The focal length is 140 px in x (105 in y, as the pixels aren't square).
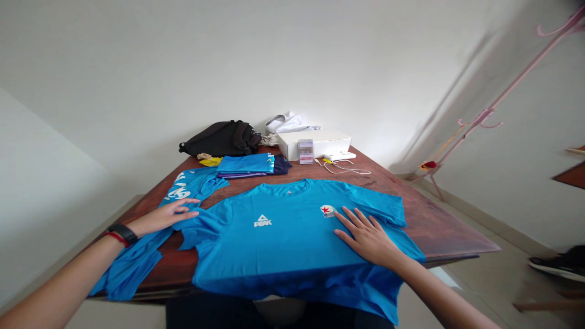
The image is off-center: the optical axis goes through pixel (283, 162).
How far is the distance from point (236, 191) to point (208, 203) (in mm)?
105

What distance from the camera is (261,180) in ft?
1.923

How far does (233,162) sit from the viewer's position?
0.626m

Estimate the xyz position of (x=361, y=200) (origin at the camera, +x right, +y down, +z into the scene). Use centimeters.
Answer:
(25.6, 16.6, 46.2)

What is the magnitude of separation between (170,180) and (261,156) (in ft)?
1.387

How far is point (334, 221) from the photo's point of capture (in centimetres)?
40.1

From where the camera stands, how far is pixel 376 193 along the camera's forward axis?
1.621ft

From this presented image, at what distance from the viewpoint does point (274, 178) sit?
59.4 centimetres

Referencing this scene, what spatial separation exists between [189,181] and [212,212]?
257 mm

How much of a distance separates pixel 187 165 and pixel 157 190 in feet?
0.723

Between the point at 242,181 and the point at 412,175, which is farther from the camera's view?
the point at 412,175

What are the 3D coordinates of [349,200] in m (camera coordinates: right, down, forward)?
(0.218, 0.165, 0.465)

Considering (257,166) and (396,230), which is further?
(257,166)

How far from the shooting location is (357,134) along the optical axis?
119.2 cm

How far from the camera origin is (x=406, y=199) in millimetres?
474

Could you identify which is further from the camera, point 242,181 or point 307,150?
point 307,150

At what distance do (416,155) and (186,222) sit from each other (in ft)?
6.092

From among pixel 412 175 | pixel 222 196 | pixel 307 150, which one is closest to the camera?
pixel 222 196

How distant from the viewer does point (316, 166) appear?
2.224 feet

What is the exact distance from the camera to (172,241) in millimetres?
372

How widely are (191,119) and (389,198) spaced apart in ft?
4.401

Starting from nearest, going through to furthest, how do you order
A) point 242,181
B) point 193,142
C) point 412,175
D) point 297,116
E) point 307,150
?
point 242,181, point 307,150, point 193,142, point 297,116, point 412,175

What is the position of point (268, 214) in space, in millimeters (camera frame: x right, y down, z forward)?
(-44, 209, 434)
